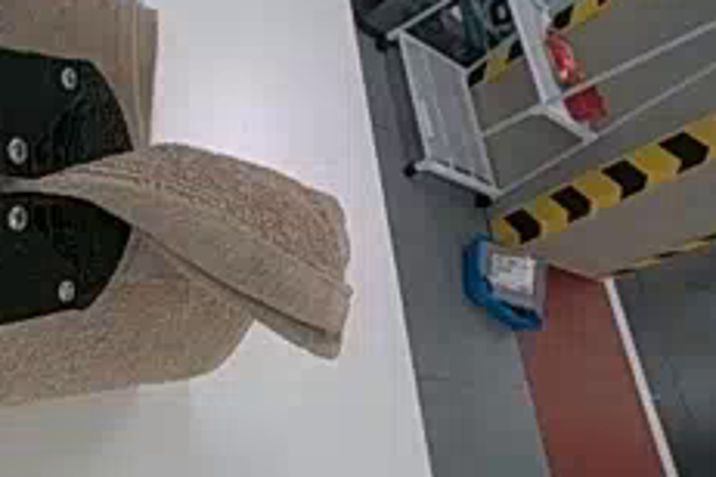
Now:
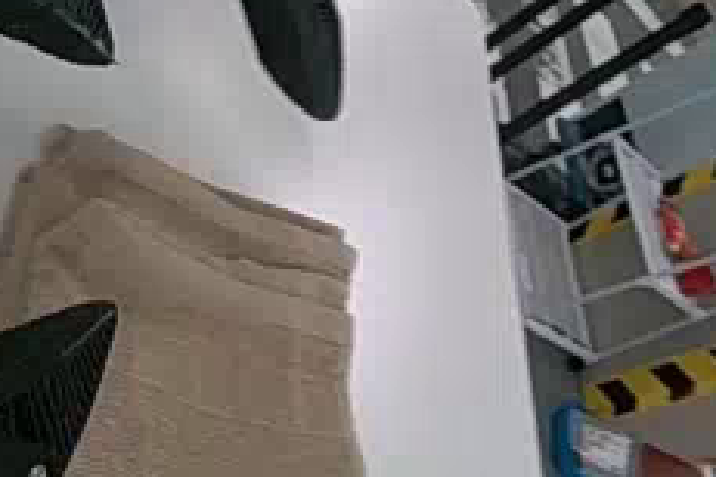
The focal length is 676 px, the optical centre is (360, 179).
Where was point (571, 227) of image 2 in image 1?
[470, 71]
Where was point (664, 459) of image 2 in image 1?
[569, 277]
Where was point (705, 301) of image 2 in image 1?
[595, 124]
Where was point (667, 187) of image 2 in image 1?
[557, 19]
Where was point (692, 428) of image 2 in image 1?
[590, 245]
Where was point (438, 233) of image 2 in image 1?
[266, 23]
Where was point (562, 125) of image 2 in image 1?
out of view
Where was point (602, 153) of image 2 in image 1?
out of view
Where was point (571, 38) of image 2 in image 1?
out of view
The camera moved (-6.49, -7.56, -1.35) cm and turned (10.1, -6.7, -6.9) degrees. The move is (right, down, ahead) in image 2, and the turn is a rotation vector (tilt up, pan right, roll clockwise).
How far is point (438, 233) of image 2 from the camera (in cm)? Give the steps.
Same point in image 1: (266, 23)
Lens distortion: small
With the camera's turn undone = (266, 23) rotated by (-10.1, 6.7, 6.9) degrees = (359, 140)
Shift in y = 140 − 233 = -93 px
Pixels from centre = 140 − 179 = -39 px
Depth = (focal length × move down − pixels from centre × move ahead) ÷ shift = (676 × (-7.56) − (-39) × (-1.35)) ÷ (-93) = (-5110.56 − 52.65) ÷ (-93) = -5163.21 ÷ (-93) = 55.5 cm
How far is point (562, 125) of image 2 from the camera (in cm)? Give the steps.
Same point in image 1: out of view, so can't triangulate
Depth ≈ 288.7 cm
